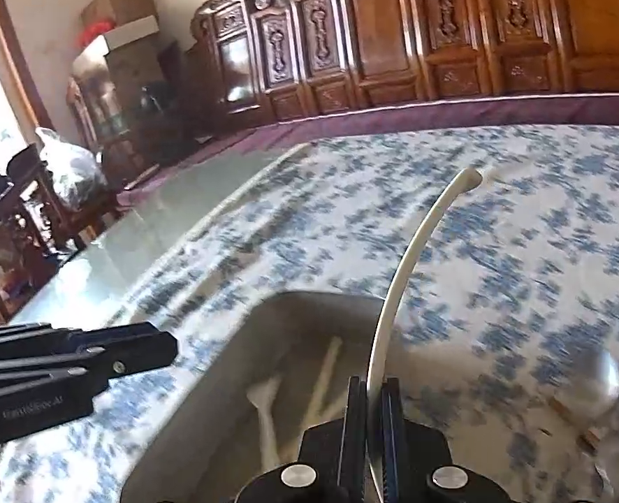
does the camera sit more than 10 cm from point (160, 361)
yes
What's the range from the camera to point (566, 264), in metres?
0.318 m
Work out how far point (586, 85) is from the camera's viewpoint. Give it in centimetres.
96.7 cm
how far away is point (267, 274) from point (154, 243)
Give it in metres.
0.332 m
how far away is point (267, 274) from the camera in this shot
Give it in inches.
18.8 in
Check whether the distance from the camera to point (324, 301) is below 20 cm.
no
